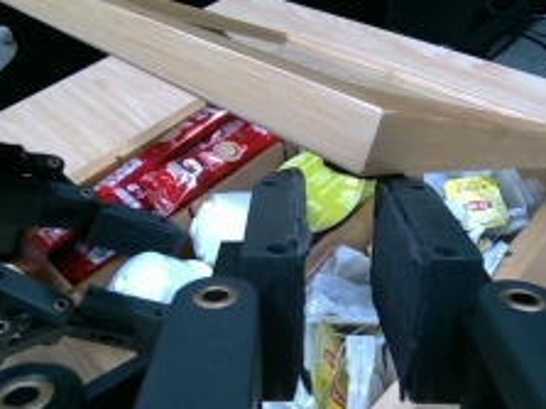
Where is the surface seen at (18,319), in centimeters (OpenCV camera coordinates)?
(-8.7, 3.9, 18.5)

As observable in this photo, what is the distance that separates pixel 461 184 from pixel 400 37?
0.276m

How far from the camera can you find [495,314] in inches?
2.62

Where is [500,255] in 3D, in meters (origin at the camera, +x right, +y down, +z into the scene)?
(0.101, 0.023, 0.233)

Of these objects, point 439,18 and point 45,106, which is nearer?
point 45,106

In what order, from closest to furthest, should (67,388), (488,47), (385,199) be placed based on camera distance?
(67,388) < (385,199) < (488,47)

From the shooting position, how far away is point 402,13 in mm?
1563

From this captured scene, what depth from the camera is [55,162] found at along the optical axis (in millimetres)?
248

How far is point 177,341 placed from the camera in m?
0.062

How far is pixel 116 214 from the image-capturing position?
9.54 inches

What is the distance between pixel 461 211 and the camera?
0.849 ft

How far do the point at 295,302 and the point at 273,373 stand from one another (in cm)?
1.3

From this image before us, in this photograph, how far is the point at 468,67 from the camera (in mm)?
456

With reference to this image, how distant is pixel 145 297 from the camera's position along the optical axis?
0.738 feet

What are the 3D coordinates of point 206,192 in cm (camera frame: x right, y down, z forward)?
(-3.4, -0.7, 28.1)

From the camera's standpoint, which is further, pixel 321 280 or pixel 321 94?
pixel 321 280

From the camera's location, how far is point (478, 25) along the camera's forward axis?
1528 mm

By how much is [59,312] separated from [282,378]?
0.134m

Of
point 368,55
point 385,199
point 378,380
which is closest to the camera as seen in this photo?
point 385,199

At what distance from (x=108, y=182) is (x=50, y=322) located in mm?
120

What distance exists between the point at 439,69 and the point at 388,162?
399 mm

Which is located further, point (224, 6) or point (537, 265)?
point (224, 6)
